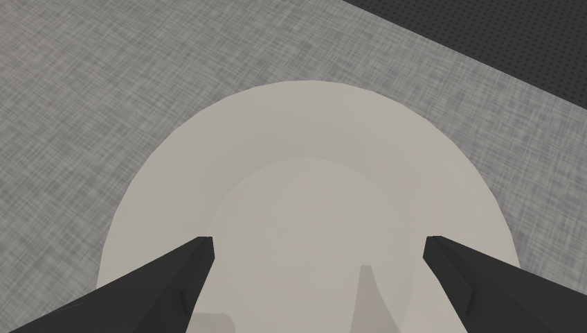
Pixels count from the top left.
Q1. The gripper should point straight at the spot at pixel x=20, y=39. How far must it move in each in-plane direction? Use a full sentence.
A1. Aligning the claw with the spot at pixel x=20, y=39 in the gripper's frame takes 22.0 cm left and 8.8 cm up.

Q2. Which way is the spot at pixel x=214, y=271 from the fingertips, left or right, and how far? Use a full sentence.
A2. Seen from the wrist camera, the spot at pixel x=214, y=271 is offset from the fingertips by 5.4 cm left.

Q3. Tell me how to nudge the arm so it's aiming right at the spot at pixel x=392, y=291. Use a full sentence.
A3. The alignment correction needed for the spot at pixel x=392, y=291 in the gripper's own frame is 4.4 cm right and 4.8 cm down.

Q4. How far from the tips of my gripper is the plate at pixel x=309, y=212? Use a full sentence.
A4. The plate at pixel x=309, y=212 is located 5.3 cm from the end effector's fingertips.

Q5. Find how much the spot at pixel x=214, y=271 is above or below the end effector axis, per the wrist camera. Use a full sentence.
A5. In the wrist camera image, the vertical offset of the spot at pixel x=214, y=271 from the gripper's pointing line is 4.1 cm down.

